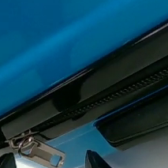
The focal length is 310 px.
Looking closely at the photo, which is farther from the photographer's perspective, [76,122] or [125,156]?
[125,156]

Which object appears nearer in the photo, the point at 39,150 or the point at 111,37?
the point at 111,37

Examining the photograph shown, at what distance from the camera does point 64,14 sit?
10.0 centimetres

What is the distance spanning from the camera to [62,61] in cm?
11.1

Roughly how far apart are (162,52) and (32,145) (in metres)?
0.068

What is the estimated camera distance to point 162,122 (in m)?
0.152

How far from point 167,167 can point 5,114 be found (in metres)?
0.147

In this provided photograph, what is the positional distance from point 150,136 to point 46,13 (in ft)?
0.305

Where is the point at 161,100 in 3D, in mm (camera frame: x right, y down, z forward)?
(37, 8, 156)

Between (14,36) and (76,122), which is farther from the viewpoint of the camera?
(76,122)

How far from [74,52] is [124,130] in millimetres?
62

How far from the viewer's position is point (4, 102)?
0.382 ft

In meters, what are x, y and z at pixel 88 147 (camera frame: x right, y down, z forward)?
(0.002, 0.038, 0.187)

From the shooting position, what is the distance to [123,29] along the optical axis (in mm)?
109

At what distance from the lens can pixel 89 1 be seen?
0.329ft

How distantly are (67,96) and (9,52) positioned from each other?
0.097ft

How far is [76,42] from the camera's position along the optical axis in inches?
4.24

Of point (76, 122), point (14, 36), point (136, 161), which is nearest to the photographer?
point (14, 36)

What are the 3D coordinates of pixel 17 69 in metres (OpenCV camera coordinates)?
(-0.023, -0.005, 0.108)

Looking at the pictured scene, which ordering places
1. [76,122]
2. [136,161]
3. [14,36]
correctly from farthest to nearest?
[136,161] > [76,122] > [14,36]

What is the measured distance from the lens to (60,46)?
0.107m

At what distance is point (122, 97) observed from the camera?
133mm

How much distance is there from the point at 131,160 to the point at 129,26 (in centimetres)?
15.2
